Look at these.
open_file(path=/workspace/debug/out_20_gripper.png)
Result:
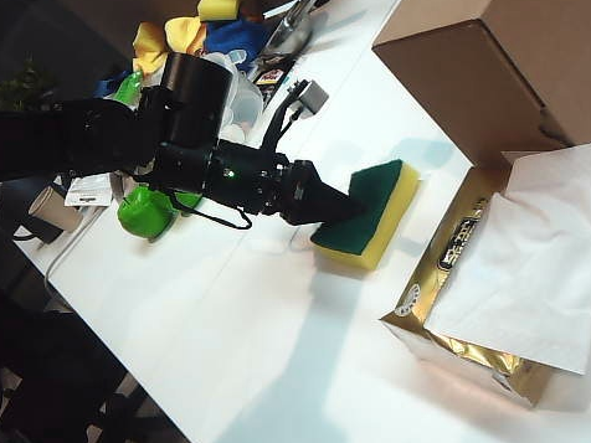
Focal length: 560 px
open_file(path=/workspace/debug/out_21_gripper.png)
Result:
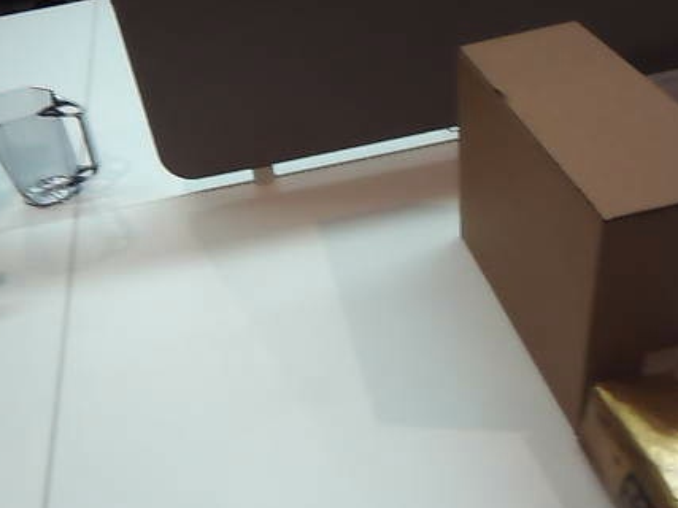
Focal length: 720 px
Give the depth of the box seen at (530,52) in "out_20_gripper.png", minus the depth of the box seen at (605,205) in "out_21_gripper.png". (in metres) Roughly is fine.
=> -0.08 meters
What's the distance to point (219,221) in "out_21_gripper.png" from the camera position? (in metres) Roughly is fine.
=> 0.72 meters
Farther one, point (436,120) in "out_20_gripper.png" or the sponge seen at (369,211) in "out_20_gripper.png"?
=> The sponge seen at (369,211) in "out_20_gripper.png"
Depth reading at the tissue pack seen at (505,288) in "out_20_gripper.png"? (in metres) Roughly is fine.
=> 0.32 meters
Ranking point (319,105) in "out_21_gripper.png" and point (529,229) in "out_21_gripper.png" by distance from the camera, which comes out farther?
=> Point (319,105) in "out_21_gripper.png"
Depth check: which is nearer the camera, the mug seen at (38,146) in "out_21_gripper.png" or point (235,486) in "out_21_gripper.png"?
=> Point (235,486) in "out_21_gripper.png"
